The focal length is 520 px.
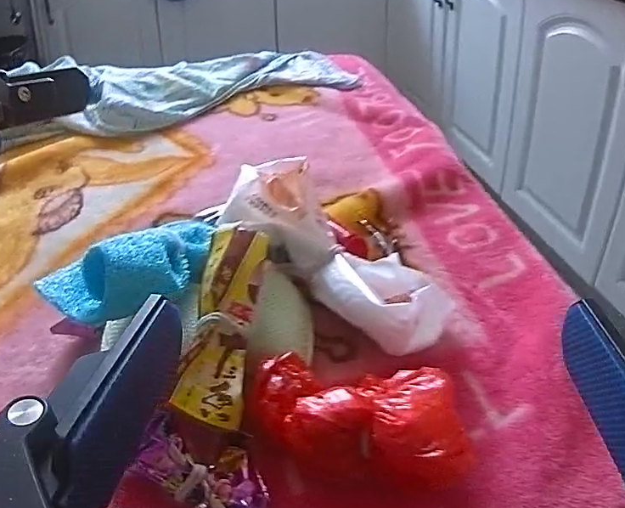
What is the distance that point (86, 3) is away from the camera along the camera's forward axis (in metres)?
1.50

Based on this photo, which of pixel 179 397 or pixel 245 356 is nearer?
pixel 179 397

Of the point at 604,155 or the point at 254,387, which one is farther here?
the point at 604,155

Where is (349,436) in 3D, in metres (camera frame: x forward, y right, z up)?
(0.234, 0.015, -0.086)

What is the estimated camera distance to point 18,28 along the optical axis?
4.807 feet

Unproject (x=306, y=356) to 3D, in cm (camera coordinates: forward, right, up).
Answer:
(30.5, -0.4, -6.1)

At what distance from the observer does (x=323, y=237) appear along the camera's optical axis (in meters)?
0.35

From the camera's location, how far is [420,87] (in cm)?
165.3

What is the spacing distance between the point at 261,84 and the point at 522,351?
0.55m

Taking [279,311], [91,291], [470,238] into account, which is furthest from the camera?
[470,238]

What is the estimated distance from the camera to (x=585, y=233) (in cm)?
100.4

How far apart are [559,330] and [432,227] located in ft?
0.51

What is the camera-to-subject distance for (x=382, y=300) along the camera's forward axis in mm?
299

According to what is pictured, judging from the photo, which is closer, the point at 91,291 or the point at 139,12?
the point at 91,291

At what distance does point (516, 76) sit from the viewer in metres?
1.11

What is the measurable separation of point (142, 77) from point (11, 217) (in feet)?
1.09

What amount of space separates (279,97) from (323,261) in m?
0.41

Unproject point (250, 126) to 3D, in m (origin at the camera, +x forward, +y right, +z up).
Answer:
(0.612, -0.076, 0.152)

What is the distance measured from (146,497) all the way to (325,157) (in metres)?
0.38

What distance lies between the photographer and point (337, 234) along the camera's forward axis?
377 millimetres

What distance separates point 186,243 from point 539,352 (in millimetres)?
236

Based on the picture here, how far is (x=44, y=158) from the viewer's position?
0.55 meters

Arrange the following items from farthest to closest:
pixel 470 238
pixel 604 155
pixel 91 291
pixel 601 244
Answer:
pixel 601 244 > pixel 604 155 > pixel 470 238 > pixel 91 291
